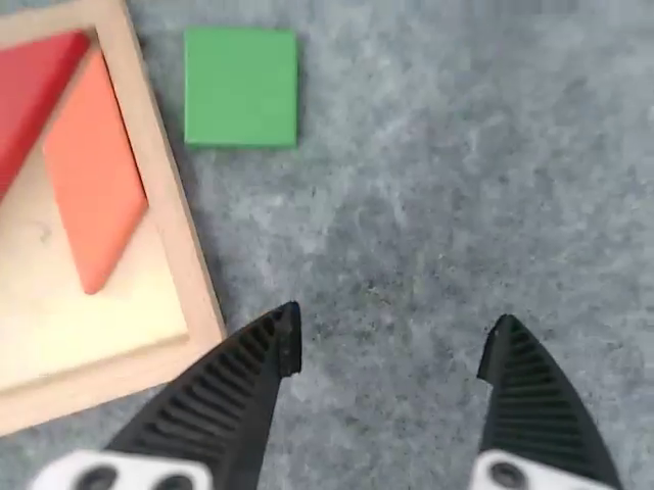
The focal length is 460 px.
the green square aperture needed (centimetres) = 3.6
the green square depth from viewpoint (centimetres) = 14.7
